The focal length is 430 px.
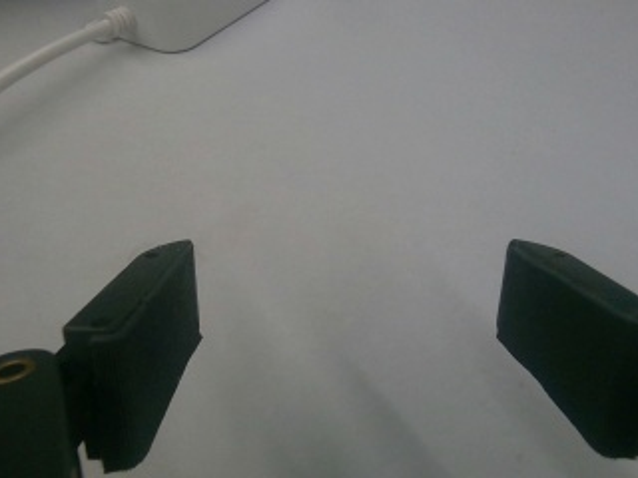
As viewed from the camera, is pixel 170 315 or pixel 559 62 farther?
pixel 559 62

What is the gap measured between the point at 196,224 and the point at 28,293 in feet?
0.21

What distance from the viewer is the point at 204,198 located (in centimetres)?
18.3

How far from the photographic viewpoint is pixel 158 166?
0.19 metres

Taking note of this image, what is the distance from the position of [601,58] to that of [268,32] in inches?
8.38

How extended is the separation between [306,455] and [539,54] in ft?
0.91

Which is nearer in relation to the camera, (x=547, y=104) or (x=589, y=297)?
(x=589, y=297)

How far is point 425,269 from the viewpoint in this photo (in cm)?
16.5

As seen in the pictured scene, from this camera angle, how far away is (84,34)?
229 mm

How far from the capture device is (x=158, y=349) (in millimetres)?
73

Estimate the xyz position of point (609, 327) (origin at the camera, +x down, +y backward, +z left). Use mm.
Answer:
(15, -72, -47)

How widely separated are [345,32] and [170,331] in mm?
263

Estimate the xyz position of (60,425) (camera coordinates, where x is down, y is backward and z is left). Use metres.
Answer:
(0.021, -0.048, 0.030)

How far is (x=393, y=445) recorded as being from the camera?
0.407ft

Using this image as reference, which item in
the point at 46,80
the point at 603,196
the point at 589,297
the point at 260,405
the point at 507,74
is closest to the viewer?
the point at 589,297

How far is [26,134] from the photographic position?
0.20m

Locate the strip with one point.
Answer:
(194,16)

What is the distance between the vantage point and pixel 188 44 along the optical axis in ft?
0.85
